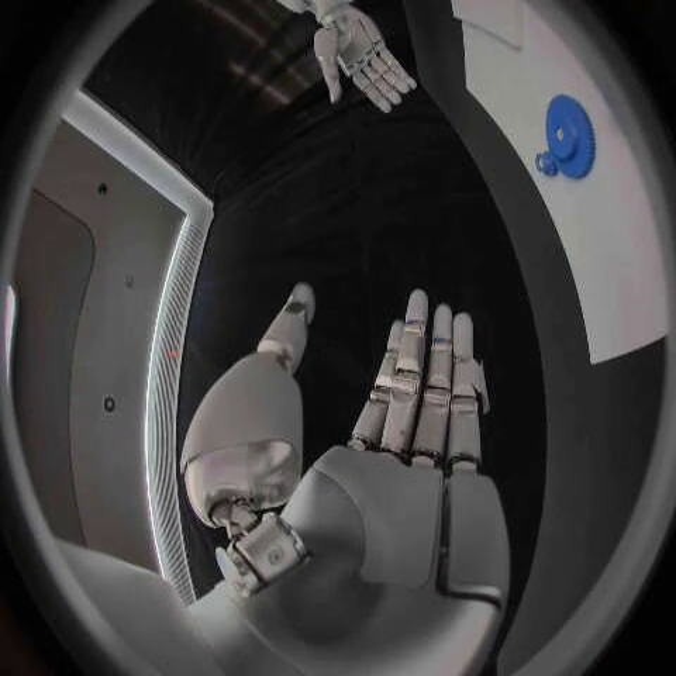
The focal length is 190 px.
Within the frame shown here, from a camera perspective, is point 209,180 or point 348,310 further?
point 209,180

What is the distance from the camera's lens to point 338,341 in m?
0.600

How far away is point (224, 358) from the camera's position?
78.8cm

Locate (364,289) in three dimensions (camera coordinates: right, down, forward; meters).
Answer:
(0.074, -0.125, 0.601)

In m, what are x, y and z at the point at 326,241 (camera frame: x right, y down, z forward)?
(-0.058, -0.298, 0.699)

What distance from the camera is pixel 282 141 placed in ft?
3.535

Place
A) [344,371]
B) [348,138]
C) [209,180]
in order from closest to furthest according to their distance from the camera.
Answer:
[344,371] → [348,138] → [209,180]

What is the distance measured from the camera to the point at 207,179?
1096mm

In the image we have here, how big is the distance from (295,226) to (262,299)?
0.300m

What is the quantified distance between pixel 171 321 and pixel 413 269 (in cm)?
149.0

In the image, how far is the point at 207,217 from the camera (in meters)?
1.198

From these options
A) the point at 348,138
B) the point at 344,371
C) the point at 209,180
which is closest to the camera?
the point at 344,371

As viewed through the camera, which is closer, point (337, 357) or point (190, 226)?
point (337, 357)

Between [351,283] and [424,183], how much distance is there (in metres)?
0.422

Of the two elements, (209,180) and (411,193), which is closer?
(411,193)

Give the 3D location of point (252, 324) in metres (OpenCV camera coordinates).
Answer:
(-0.373, -0.045, 0.755)

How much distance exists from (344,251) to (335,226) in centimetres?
11.2

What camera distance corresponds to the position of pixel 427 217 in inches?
21.80

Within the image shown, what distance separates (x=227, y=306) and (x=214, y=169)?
102.7cm

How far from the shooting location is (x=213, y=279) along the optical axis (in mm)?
985

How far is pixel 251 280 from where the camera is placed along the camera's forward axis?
2.695 ft

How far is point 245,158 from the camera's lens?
111.6 centimetres

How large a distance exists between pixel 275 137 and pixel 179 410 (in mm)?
1631
